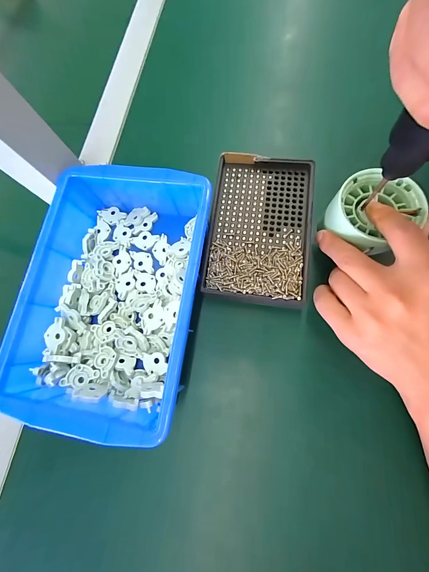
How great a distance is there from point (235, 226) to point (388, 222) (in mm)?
120

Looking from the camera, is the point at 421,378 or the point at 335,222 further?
the point at 335,222

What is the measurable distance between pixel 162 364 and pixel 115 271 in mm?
99

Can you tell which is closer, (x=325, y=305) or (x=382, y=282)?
(x=382, y=282)

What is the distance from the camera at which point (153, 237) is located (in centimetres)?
25.6

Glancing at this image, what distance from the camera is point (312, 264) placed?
0.26 meters

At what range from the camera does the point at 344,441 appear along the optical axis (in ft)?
0.74

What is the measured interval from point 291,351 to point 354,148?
0.45m

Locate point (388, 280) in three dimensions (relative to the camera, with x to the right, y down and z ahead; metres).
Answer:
(0.112, -0.005, 0.173)

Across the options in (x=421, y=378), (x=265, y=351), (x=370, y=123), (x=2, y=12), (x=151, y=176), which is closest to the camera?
(x=421, y=378)

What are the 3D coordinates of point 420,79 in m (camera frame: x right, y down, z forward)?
(0.084, -0.085, 0.105)

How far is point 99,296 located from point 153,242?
0.235ft

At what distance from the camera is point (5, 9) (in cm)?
101.6

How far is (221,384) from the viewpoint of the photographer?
0.763 feet

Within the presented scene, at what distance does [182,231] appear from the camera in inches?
10.22

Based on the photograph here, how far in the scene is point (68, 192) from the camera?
22.3 cm

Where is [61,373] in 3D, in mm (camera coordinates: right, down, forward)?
(-124, 69, 212)

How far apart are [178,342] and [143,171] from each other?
5.71 inches

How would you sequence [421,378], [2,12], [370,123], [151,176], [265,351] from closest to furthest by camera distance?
[421,378] → [151,176] → [265,351] → [370,123] → [2,12]

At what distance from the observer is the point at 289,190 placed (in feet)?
0.82

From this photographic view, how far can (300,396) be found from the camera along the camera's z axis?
0.768 feet

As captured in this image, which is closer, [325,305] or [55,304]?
[325,305]

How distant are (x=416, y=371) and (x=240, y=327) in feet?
0.40
